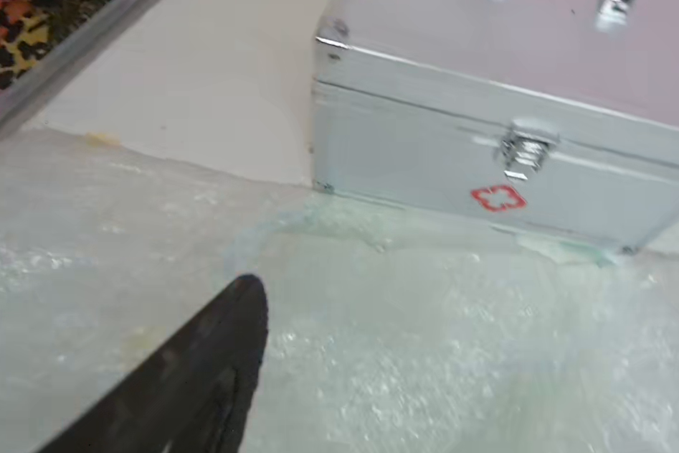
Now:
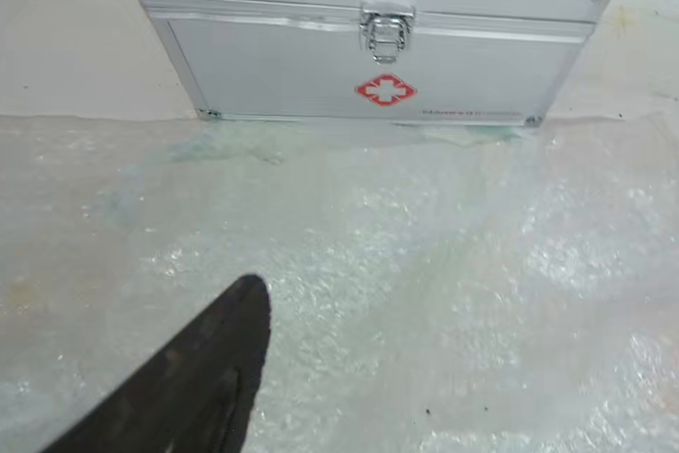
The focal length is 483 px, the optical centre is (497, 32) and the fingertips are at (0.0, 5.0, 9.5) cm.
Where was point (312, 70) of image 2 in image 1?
[439, 170]
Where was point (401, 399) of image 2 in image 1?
out of view
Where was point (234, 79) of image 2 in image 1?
[364, 163]
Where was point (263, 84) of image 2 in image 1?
[388, 172]
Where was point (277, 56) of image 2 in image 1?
[414, 152]
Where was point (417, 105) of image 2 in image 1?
[522, 215]
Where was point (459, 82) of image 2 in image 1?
[573, 204]
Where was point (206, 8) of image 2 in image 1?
[371, 105]
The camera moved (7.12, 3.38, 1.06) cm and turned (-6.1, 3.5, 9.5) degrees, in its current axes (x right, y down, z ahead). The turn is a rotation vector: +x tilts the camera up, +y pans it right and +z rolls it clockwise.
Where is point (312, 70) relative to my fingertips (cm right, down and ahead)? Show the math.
Same point in image 1: (439, 170)
Lens distortion: small
Corrected for the turn = (439, 170) rotated by (6.1, -3.5, -9.5) degrees = (430, 127)
Parallax in x = 430 - 312 = 118 px
Pixels from centre = 430 - 497 = -67 px
Depth = (focal length * move right - pixels from centre * move ahead) / parallax = (483 * 7.12 - (-67) * 1.06) / 118 = (3438.96 - (-71.02)) / 118 = 3509.98 / 118 = 29.7 cm
Right of the camera ~ -11.3 cm
Down from the camera ~ 2.2 cm
From the fingertips = (right, down, depth) - fingertips = (-11.3, 2.2, 29.7) - (0.0, 5.0, 9.5) = (-11.3, -2.8, 20.2) cm
Between the fingers? no
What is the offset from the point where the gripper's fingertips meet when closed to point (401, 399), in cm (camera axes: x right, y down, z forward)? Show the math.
Same point in image 1: out of view, so can't triangulate
Depth by eye ~ 26.7 cm
Right of the camera ~ -5.3 cm
Down from the camera ~ 19.1 cm
From the fingertips = (right, down, depth) - fingertips = (-5.3, 19.1, 26.7) - (0.0, 5.0, 9.5) = (-5.3, 14.1, 17.2) cm
Between the fingers? no
